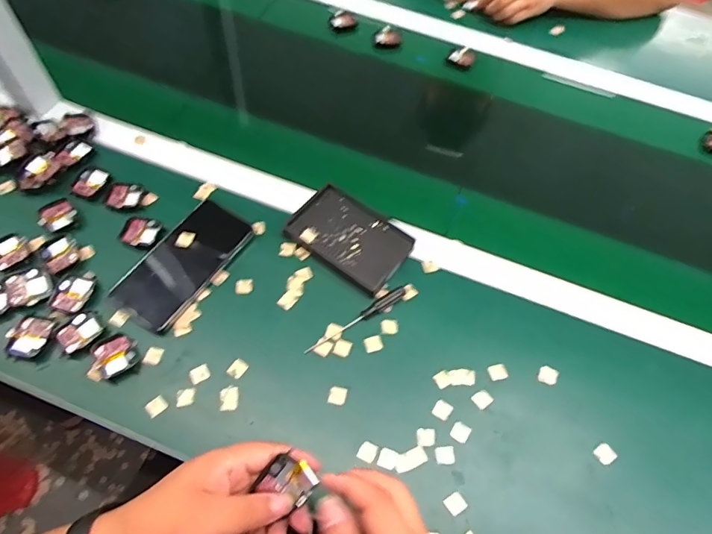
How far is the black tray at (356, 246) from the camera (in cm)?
54.9
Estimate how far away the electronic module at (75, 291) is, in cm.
49.4
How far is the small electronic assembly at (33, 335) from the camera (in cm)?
46.6
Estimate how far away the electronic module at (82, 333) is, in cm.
47.5
